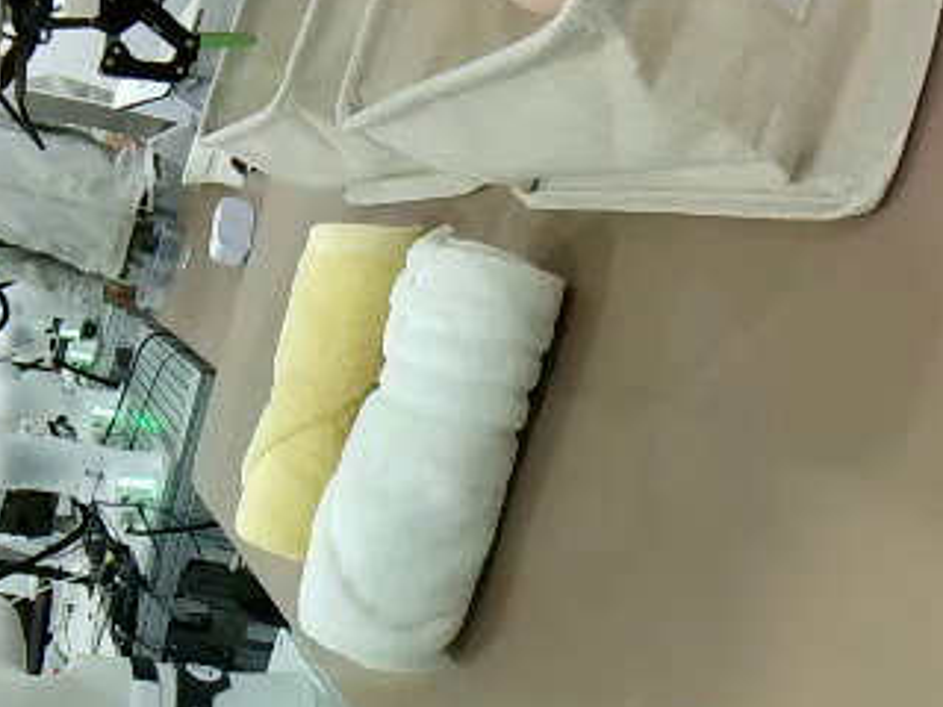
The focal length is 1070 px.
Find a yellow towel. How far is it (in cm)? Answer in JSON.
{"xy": [305, 378], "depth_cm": 65.4}
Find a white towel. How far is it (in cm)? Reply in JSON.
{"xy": [437, 437], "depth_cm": 48.9}
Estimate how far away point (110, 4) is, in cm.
60.7
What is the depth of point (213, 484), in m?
1.078
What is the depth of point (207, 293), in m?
2.160
